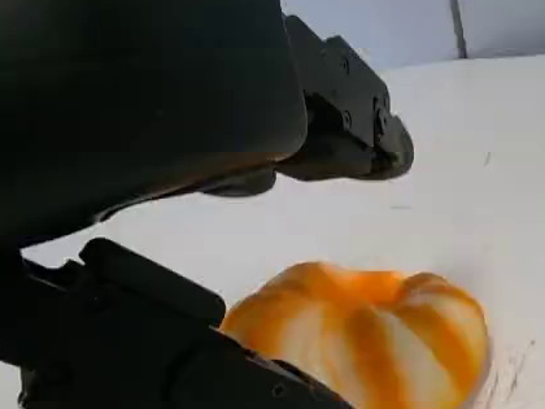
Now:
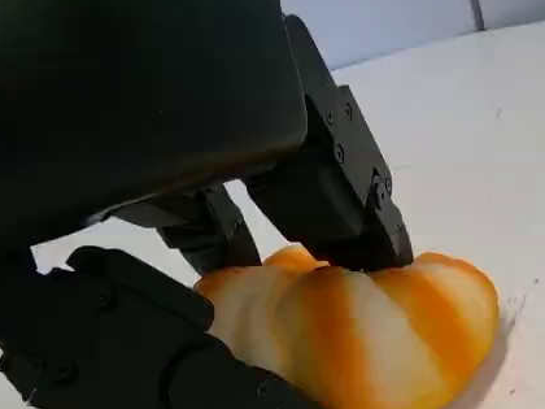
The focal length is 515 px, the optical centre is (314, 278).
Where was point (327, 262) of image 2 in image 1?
moved
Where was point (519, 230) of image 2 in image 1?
[514, 288]
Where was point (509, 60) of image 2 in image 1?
[494, 97]
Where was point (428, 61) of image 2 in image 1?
[415, 87]
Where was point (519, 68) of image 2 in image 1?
[504, 108]
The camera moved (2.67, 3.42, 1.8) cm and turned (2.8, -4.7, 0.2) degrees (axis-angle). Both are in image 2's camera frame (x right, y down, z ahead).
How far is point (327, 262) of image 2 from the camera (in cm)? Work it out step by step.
Match in image 1: it moved, so can't triangulate
Estimated depth ≈ 15.9 cm
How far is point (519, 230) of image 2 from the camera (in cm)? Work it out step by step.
Match in image 1: (514, 288)
Lens distortion: small
Without the rotation = (514, 288) rotated by (-2.8, 4.7, -0.2) degrees = (565, 313)
Parallax in y = 313 - 230 = 83 px
Pixels from centre = 313 - 278 = 35 px
Depth = (focal length * move down - pixels from centre * move ahead) / parallax = (515 * 3.42 - 35 * 1.8) / 83 = (1761.3 - 63) / 83 = 1698.3 / 83 = 20.5 cm
